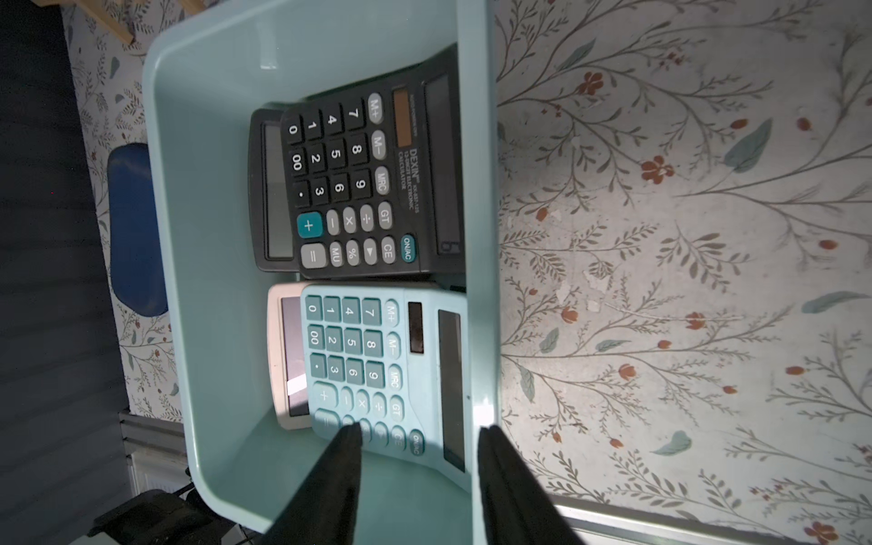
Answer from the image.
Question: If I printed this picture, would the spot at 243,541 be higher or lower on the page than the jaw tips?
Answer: Lower

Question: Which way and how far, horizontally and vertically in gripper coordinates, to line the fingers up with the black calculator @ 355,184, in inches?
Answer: 1.9 left, 1.6 up

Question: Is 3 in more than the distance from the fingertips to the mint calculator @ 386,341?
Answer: Nope

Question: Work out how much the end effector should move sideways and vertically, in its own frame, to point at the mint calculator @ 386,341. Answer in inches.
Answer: 1.1 left, 2.2 down

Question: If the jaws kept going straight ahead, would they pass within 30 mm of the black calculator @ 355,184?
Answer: Nope

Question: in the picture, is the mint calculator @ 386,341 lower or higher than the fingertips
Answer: Higher

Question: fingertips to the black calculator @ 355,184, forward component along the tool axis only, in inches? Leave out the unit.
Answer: 6.1

